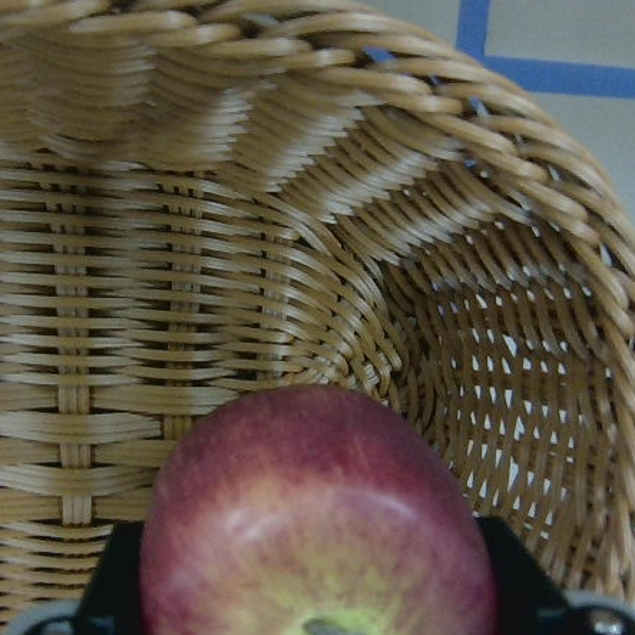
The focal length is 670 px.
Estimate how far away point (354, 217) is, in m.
0.202
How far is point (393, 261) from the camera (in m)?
0.210
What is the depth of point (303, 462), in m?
0.134
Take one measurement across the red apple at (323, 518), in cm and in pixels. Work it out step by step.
Real span ≈ 6.7 cm
Edge pixels: (148, 518), (472, 518)
Span in pixels = 472 − 148 = 324 px
